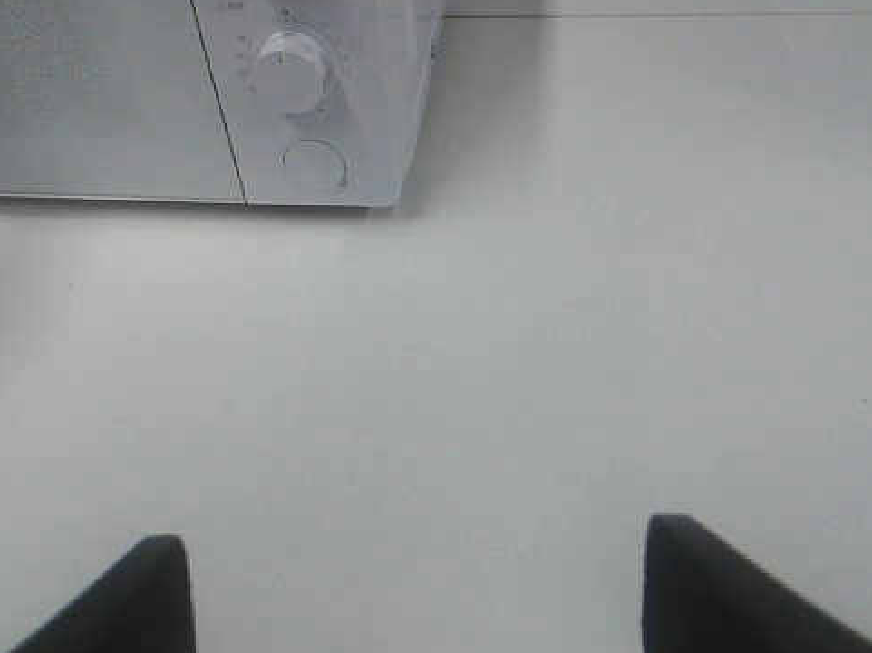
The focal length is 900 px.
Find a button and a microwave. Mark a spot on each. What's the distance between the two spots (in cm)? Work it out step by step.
Button: at (314, 167), depth ~ 50.1 cm
Microwave: at (22, 77), depth ~ 48.1 cm
Gap across the image ~ 15.7 cm
Depth gap = 50.1 - 48.1 = 2.0 cm
Total distance = sqrt(gap across the image**2 + depth gap**2) = sqrt(15.7**2 + 2.0**2) = 15.8 cm
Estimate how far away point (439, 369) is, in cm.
46.1
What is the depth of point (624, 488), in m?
0.409
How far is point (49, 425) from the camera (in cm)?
45.4
